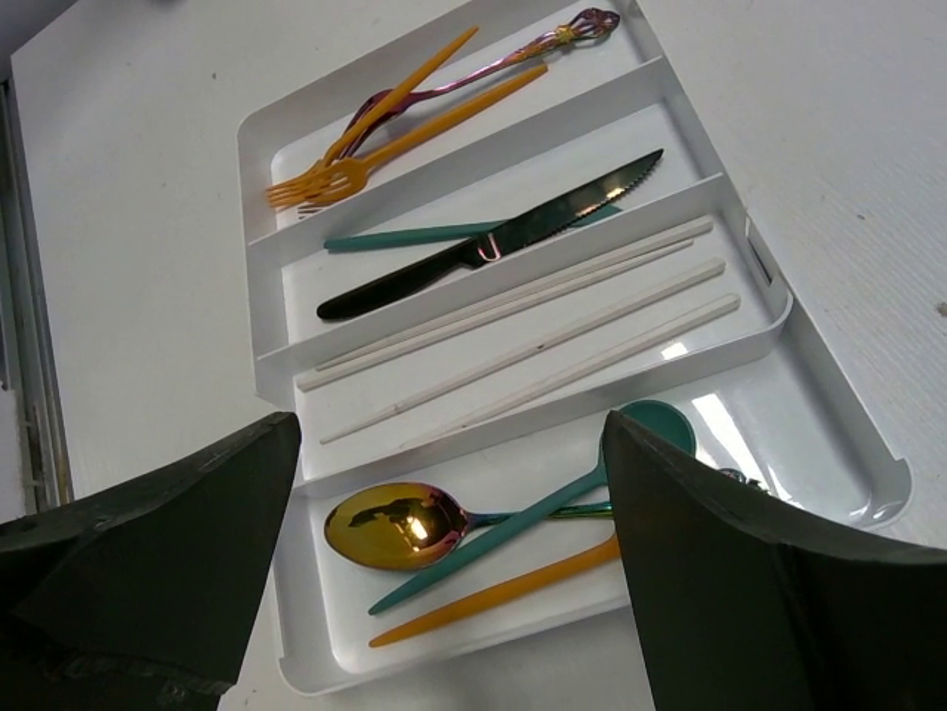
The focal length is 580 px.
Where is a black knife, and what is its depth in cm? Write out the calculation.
Pixel: (554, 215)
Endpoints: (328, 319), (650, 172)
Size in pixels = sqrt((650 - 328)**2 + (319 - 172)**2) = 354 px
Real size ~ 20.3 cm
Distance = focal length * real size / size in pixels = 580 * 20.3 / 354 = 33.3 cm
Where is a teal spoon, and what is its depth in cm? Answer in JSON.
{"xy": [662, 418], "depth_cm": 26.3}
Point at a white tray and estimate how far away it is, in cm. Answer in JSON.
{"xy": [764, 393], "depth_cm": 26.2}
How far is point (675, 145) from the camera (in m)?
0.313
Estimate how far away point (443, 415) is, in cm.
31.2
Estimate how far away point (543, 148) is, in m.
0.338
